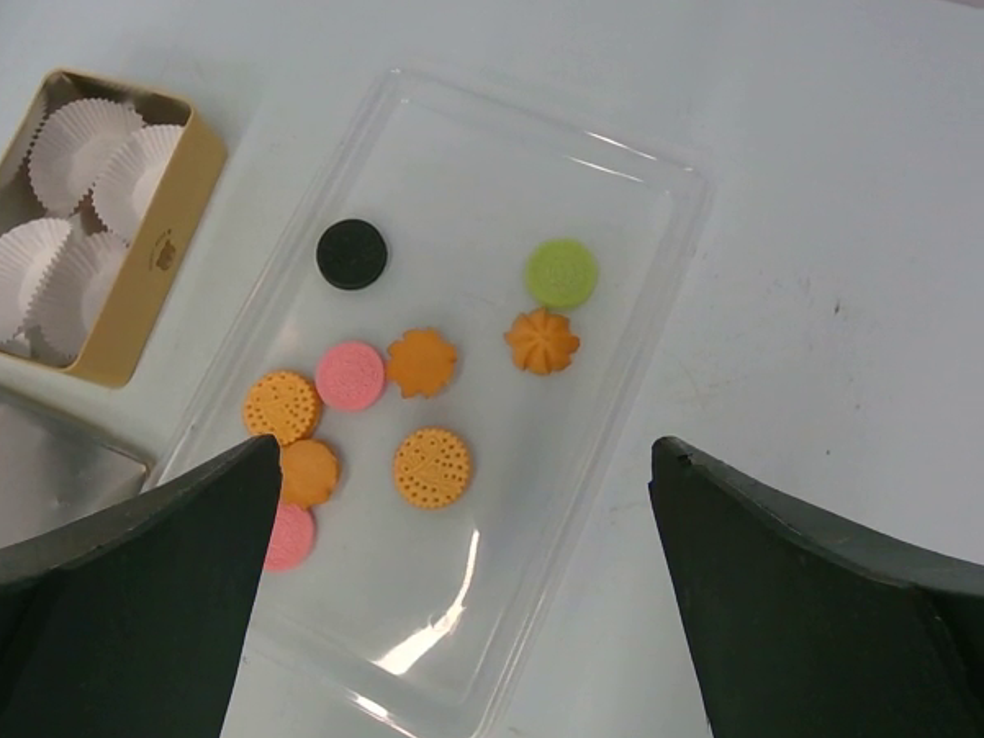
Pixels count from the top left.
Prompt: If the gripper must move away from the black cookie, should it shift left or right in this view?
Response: right

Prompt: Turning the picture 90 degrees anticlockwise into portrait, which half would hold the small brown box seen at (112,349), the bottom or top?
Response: bottom

